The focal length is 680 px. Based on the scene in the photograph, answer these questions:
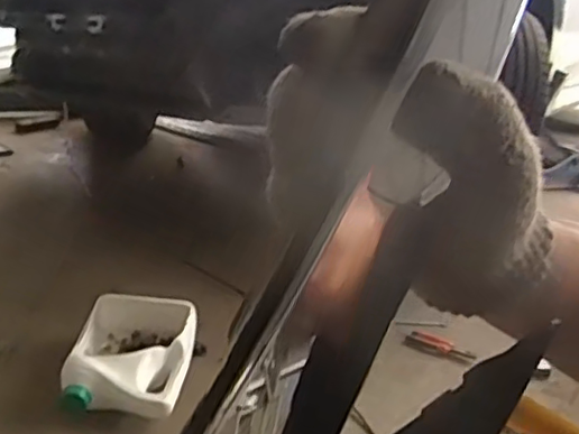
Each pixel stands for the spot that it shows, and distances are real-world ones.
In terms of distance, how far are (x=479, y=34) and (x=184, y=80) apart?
2.850 ft

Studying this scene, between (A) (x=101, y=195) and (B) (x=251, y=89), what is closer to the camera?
(B) (x=251, y=89)

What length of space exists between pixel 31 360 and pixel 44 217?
902 millimetres

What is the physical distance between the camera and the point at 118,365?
3.908ft

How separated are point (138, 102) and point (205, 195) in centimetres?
71.4

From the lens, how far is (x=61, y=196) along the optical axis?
2301mm

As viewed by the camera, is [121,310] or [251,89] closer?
[121,310]

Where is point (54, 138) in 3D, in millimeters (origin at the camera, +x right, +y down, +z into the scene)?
(-906, -302, 2649)

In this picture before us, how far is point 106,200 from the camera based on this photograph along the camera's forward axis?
2.409 metres

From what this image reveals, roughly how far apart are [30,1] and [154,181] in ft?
2.844

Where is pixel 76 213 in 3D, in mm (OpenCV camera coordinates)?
(-696, -11, 2246)

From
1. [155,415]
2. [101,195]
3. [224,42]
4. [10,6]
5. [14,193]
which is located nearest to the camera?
[155,415]

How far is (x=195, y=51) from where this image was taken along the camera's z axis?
1.660m

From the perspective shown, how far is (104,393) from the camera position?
1152 mm

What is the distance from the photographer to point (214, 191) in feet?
8.714

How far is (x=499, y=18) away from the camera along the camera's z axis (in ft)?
3.712

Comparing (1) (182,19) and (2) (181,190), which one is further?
(2) (181,190)

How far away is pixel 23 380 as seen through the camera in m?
1.285

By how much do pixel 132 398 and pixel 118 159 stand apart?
1.623 m

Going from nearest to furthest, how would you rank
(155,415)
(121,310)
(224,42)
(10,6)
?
(155,415), (121,310), (224,42), (10,6)

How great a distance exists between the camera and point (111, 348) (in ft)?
4.399

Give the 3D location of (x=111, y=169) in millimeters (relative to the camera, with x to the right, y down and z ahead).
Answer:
(-668, -177, 2579)

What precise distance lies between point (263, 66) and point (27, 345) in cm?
78.5
